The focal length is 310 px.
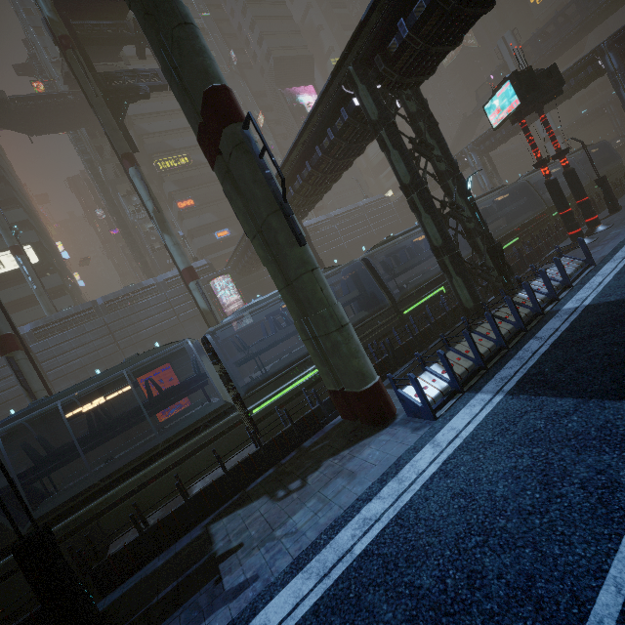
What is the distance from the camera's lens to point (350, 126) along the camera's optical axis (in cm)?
1490

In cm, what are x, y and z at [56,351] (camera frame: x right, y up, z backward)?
(-2324, -350, -2833)

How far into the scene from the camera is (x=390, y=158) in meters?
13.5

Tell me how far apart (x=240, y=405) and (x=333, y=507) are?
6369mm

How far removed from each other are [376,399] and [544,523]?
4624 mm

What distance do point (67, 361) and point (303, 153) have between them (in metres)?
27.9

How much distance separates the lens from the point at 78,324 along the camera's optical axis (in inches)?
1175

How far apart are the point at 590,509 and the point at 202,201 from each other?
5066cm

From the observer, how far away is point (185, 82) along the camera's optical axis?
929 cm

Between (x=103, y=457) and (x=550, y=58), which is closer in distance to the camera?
(x=103, y=457)

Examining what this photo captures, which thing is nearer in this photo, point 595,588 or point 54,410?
point 595,588

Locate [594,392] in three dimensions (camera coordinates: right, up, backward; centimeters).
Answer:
(538, -152, -597)

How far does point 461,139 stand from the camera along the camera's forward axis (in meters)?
62.7

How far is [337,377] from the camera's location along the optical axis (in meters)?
9.64

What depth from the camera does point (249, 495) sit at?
873cm

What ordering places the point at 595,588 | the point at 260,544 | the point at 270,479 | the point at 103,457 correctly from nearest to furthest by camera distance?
the point at 595,588 → the point at 260,544 → the point at 270,479 → the point at 103,457

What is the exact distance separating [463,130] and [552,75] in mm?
53102

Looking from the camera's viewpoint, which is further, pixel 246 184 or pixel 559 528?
pixel 246 184

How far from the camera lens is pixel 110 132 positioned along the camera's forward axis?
71.7ft

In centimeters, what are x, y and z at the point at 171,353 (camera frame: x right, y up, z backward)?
(-1459, -419, -3231)

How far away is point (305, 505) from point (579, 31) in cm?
6898

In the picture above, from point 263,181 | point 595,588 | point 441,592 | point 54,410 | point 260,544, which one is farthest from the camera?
point 54,410

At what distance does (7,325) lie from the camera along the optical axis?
17812mm
